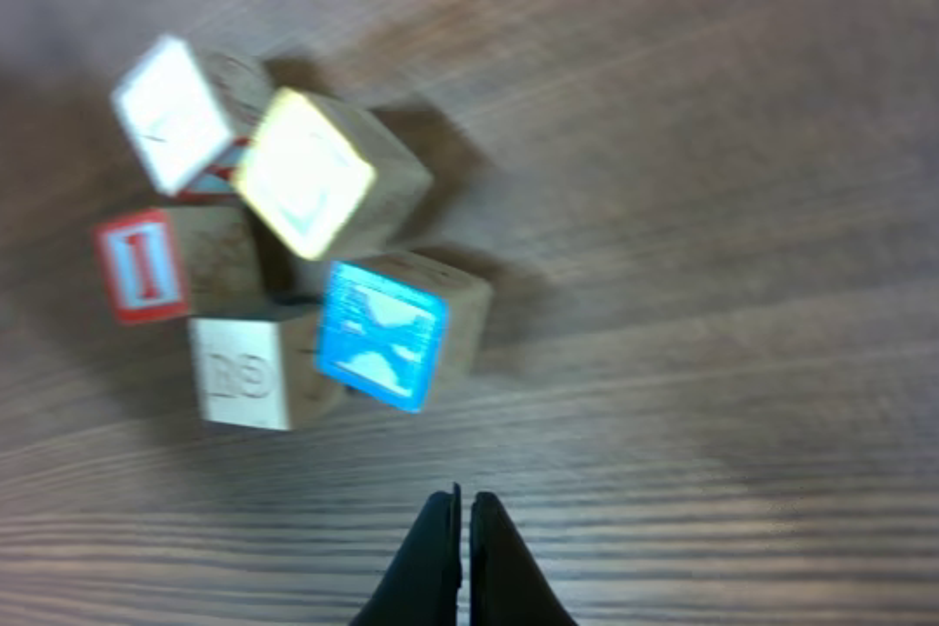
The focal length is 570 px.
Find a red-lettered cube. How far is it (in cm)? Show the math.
Pixel: (178, 254)
Edges: (170, 208), (186, 313)
Size in the image = √((186 − 170)² + (313 − 208)²) = 106 px
Real size ≈ 2.9 cm
Depth = focal length × real size / size in the image = 570 × 2.9 / 106 = 15.6 cm
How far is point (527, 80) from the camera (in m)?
0.138
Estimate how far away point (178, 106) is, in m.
0.143
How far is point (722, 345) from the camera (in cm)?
13.3
